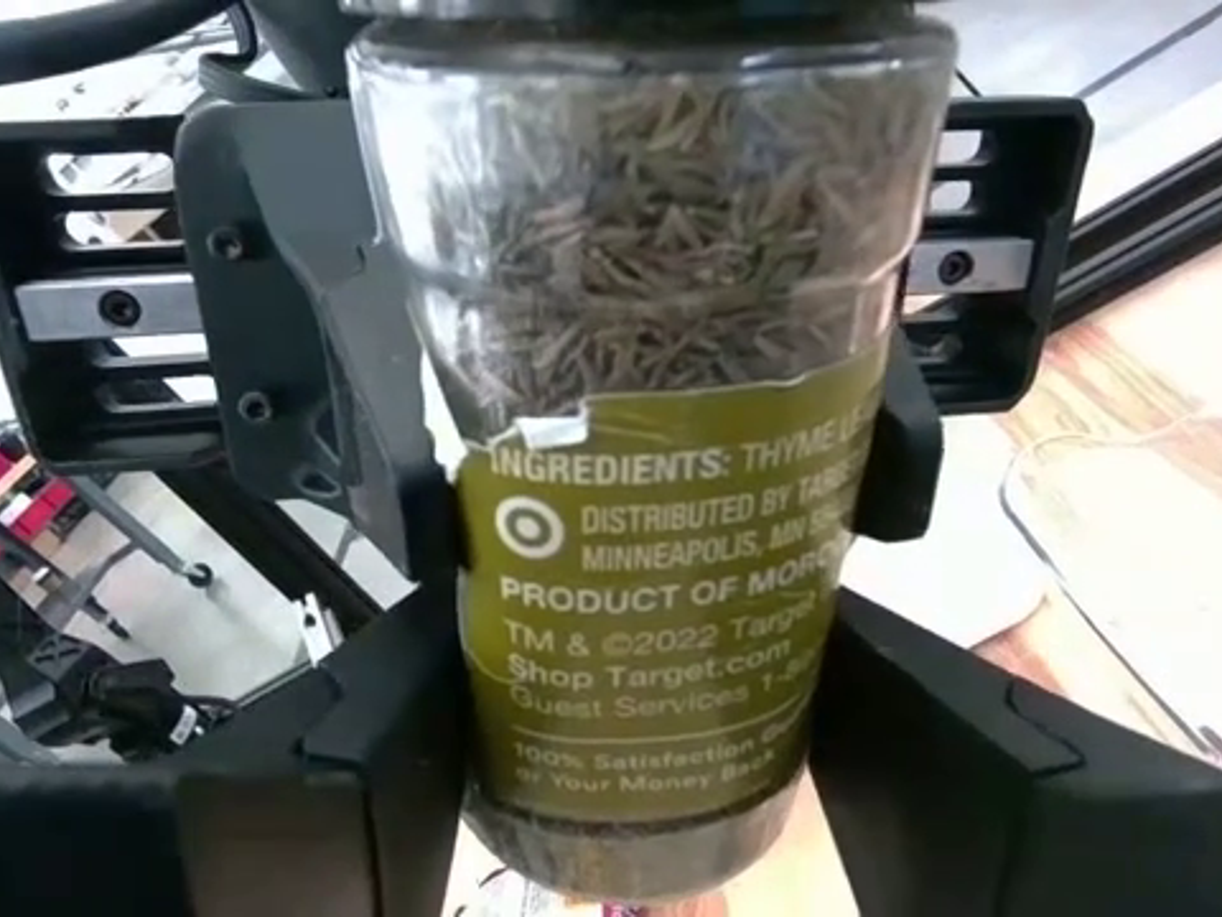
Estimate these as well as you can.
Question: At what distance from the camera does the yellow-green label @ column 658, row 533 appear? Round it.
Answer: About 6 centimetres.

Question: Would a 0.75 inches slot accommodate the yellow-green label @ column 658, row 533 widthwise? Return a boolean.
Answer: false

